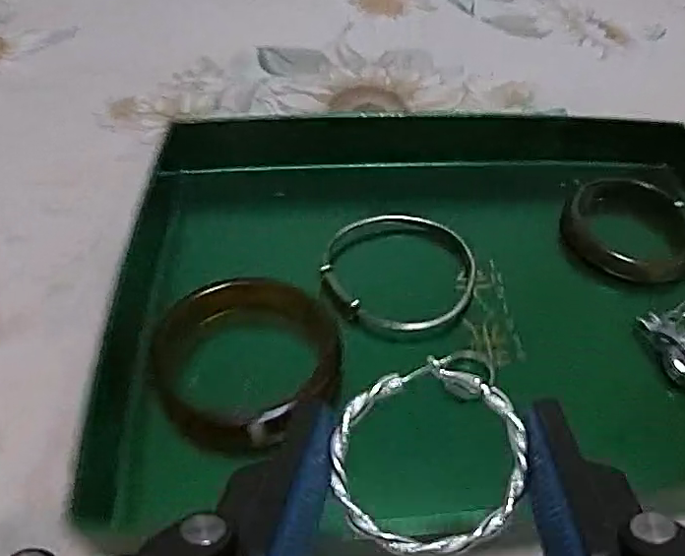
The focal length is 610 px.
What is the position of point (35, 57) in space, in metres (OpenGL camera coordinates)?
(-0.263, 0.178, -0.437)

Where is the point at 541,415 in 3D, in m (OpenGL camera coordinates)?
(0.037, -0.027, -0.109)

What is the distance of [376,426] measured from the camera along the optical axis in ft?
0.73

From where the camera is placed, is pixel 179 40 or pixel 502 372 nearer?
pixel 502 372

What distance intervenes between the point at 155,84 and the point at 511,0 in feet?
1.14

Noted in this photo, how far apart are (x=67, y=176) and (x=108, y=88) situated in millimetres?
105

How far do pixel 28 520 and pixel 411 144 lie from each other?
0.26 metres

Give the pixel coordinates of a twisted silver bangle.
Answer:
(428, 459)

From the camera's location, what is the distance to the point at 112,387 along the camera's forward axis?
211 millimetres

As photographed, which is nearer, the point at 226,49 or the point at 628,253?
the point at 628,253

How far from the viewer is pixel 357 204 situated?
1.012 feet

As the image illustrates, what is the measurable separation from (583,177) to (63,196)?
29.5cm

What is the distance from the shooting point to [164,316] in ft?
0.79

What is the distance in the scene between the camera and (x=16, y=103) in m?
0.38

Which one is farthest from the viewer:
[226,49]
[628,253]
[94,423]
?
[226,49]

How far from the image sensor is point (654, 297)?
0.860ft

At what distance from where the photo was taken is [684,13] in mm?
556

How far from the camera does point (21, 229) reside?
0.29 meters
